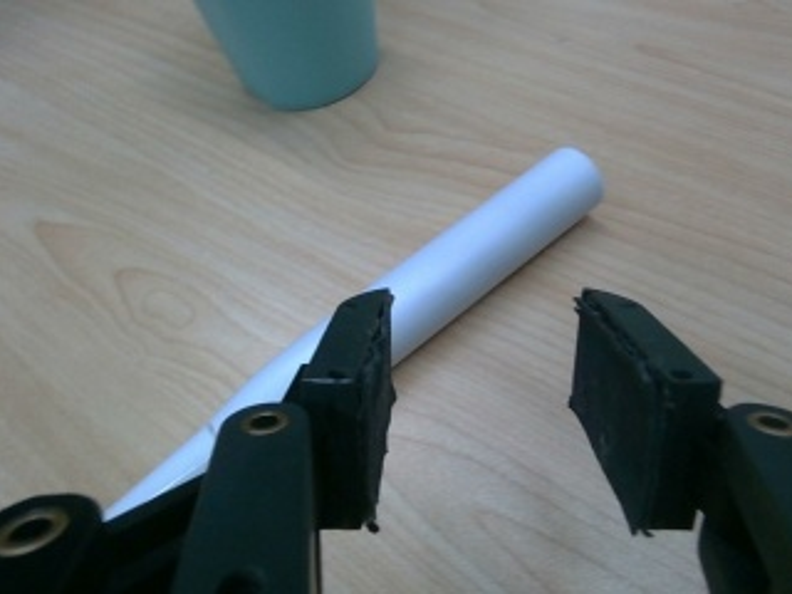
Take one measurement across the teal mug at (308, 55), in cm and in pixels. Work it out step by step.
Real size ≈ 7.0 cm
Edge pixels: (226, 55), (377, 55)
Size in pixels = 377 - 226 = 151 px
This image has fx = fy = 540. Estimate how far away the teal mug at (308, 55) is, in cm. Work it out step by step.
Depth = focal length * real size / size in pixels = 540 * 7.0 / 151 = 25.0 cm
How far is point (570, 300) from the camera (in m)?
0.183
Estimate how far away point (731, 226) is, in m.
0.194
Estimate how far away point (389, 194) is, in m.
0.221
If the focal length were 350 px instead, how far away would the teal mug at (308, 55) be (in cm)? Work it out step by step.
Depth = focal length * real size / size in pixels = 350 * 7.0 / 151 = 16.2 cm
